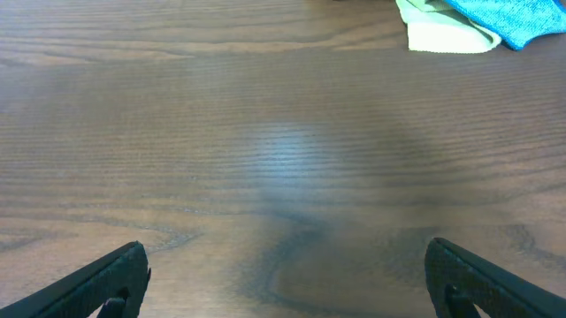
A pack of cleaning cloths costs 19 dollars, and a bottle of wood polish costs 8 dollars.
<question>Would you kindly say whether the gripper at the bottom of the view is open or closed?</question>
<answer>The gripper is open, with its two fingers spread apart.</answer>
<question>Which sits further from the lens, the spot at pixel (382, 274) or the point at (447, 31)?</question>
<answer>the point at (447, 31)</answer>
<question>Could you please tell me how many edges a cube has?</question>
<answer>A cube has twelve edges.</answer>
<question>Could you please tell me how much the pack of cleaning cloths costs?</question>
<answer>19 dollars</answer>
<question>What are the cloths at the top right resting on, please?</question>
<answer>A wooden surface</answer>
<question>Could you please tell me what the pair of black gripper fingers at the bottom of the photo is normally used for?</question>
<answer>Grasping and holding objects</answer>
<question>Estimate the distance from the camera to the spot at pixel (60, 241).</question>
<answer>approx. 19 centimeters</answer>
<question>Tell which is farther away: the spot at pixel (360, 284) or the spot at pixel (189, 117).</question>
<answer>the spot at pixel (189, 117)</answer>
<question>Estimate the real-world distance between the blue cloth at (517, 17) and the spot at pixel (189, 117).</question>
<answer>approx. 30 centimeters</answer>
